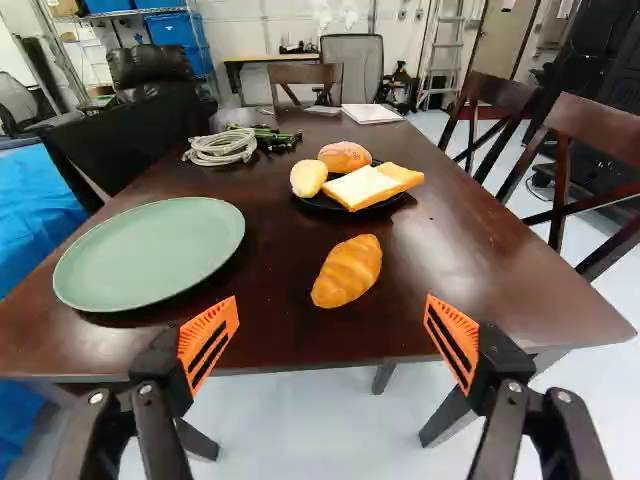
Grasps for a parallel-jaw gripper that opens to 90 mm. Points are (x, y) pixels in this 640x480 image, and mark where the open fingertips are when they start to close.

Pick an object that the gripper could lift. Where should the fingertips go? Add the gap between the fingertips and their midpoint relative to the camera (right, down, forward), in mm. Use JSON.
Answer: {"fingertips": [[318, 271], [386, 270]], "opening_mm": 90, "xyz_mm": [29, 27, 316]}

